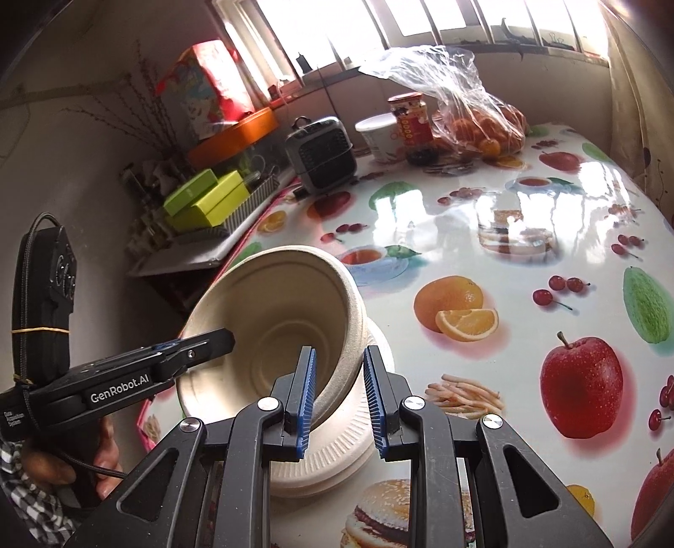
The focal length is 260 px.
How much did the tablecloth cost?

Can't tell from the photo.

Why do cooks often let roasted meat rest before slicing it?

Resting helps the meat keep more of its juices when it is cut.

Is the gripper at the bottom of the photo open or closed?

Partly open.

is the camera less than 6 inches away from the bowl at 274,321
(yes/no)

no

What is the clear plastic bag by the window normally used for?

It is normally used for carrying or storing things such as food.

